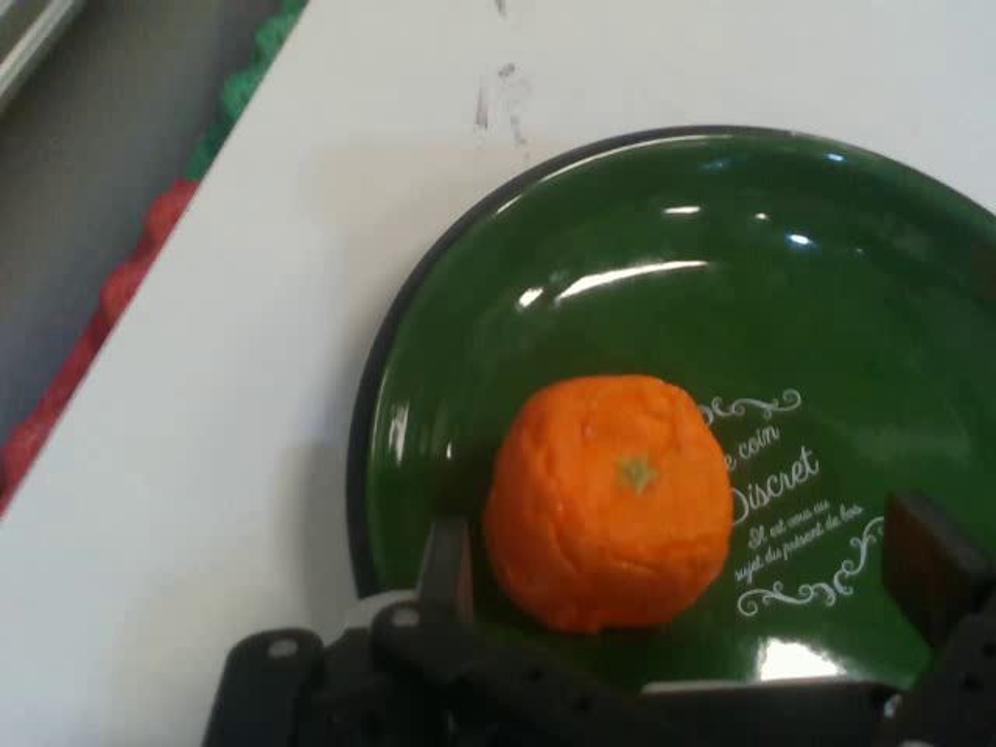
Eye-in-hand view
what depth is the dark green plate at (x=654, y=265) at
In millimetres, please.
I'd say 295 mm.
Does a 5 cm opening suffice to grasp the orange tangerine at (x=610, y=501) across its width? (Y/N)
N
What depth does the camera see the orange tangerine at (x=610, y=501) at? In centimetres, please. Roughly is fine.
Around 22 cm.
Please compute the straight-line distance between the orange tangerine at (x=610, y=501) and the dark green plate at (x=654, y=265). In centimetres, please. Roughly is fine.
10 cm or so.
